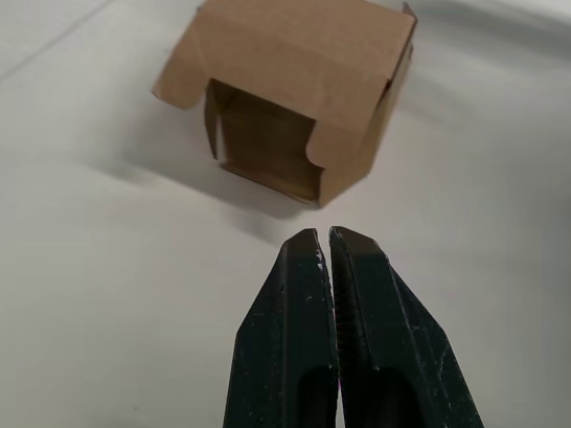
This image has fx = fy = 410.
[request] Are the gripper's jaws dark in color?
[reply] Yes, the gripper's jaws are dark, close to black.
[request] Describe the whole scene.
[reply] An open brown cardboard box sits on a plain, pale surface near the top of the view. The dark jaws of a gripper reach in from the bottom edge, held close together. The rest of the surface is mostly bare, with some soft shadows.
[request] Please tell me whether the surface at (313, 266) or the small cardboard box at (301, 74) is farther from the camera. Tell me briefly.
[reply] The small cardboard box at (301, 74) is further.
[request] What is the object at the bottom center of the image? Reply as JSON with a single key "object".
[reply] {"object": "robot gripper"}
